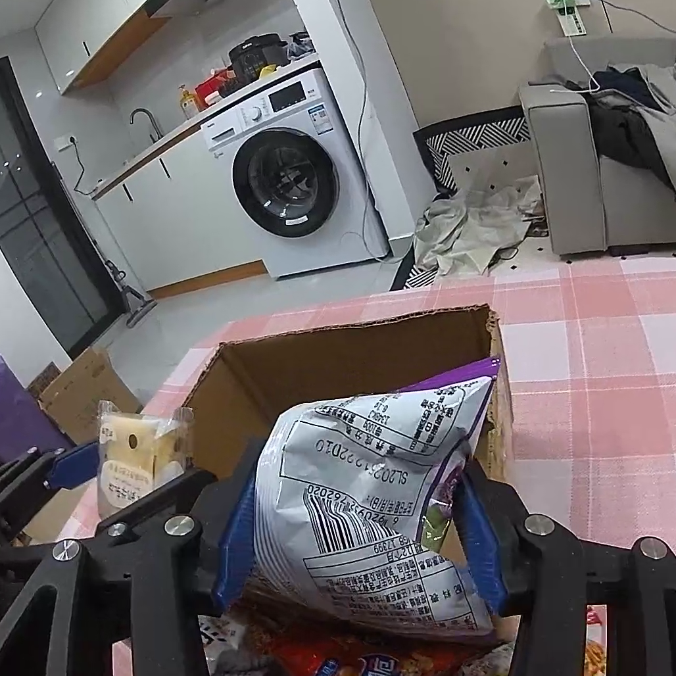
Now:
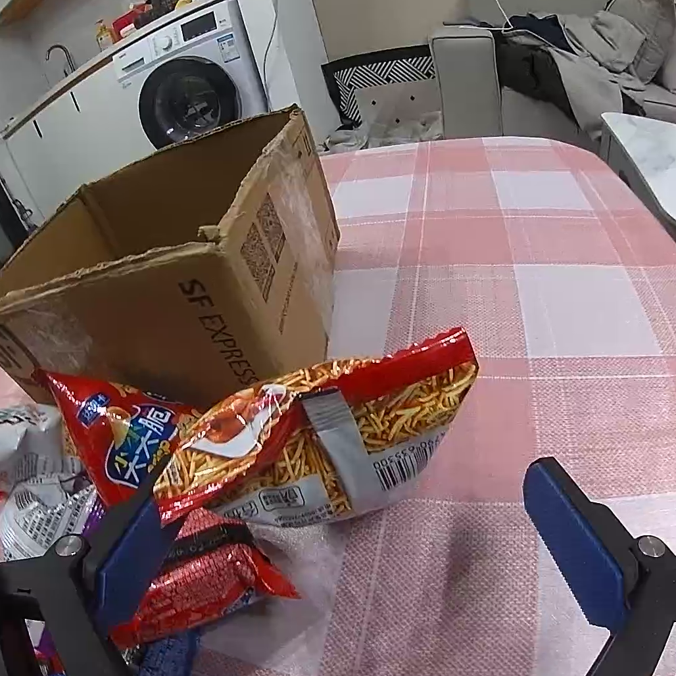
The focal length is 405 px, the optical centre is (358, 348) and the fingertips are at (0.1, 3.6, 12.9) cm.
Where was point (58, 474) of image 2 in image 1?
[249, 674]
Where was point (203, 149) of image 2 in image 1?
[385, 335]
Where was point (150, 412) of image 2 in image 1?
[375, 663]
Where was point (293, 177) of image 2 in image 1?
[500, 390]
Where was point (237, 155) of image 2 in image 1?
[424, 345]
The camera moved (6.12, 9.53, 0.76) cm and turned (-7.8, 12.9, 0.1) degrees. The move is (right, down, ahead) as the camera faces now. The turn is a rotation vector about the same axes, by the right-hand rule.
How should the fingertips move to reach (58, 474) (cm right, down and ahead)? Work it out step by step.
In image 1: (249, 674)
Lens distortion: too large to triangulate
Depth ≈ 16.6 cm
Right of the camera ≈ -16.3 cm
Down from the camera ≈ 6.8 cm
From the fingertips = (right, down, depth) − fingertips = (-16.3, 6.8, 16.6) − (0.1, 3.6, 12.9) = (-16.4, 3.2, 3.7) cm
Between the fingers? no
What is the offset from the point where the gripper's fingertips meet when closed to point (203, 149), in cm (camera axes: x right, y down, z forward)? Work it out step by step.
In image 1: (385, 335)
Lens distortion: too large to triangulate
Depth ≈ 24.2 cm
Right of the camera ≈ -10.8 cm
Down from the camera ≈ -13.8 cm
From the fingertips = (right, down, depth) − fingertips = (-10.8, -13.8, 24.2) − (0.1, 3.6, 12.9) = (-10.9, -17.4, 11.3) cm
Between the fingers? no
